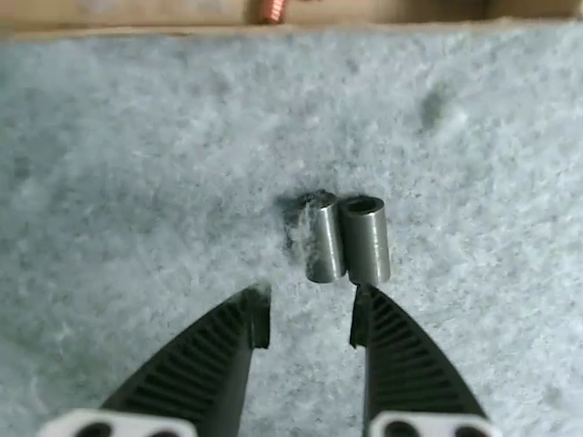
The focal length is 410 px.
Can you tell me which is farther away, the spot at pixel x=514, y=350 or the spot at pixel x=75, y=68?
The spot at pixel x=514, y=350
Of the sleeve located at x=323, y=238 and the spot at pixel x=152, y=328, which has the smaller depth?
The sleeve located at x=323, y=238
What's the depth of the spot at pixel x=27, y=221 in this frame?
17.2 centimeters
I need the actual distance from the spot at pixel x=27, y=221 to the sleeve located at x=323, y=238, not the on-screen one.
12.3 centimeters
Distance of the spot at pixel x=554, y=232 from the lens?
17.3 centimeters
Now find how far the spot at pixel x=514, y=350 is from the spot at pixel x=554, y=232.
6.4 centimeters
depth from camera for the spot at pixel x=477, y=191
16.6 centimeters
